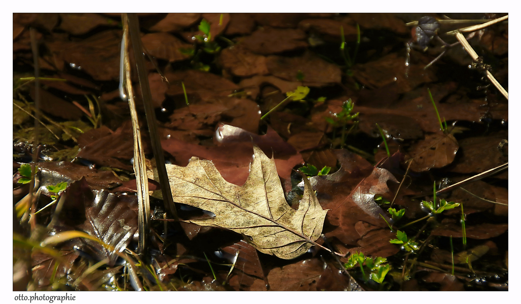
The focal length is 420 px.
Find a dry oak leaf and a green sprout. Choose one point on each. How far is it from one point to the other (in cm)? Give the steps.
Dry oak leaf: pixel (249, 205), depth: about 29.8 cm
Green sprout: pixel (343, 119), depth: about 38.2 cm
Offset in the image plane: about 10.6 cm
Depth offset = 38.2 - 29.8 = 8.4 cm
Distance = sqrt(offset in the image plane^2 + depth offset^2) = sqrt(10.6^2 + 8.4^2) = 13.5 cm
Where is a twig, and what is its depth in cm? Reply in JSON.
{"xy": [138, 147], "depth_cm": 28.9}
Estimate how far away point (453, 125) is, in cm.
37.4
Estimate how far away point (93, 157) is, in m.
0.349
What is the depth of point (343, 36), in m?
0.457
